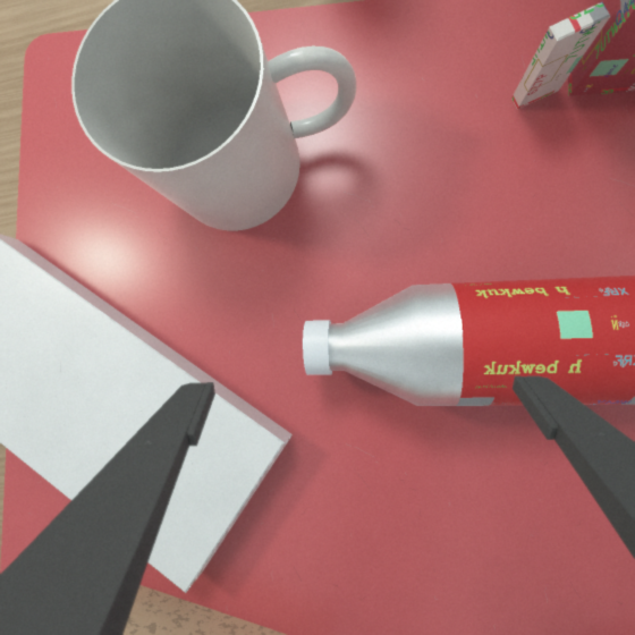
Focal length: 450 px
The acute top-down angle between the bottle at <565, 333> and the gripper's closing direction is 0°.
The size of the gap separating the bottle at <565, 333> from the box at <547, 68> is 11 cm.
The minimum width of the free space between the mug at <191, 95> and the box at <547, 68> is 9 cm.
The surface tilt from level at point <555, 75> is 90°.
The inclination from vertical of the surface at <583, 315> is 70°.
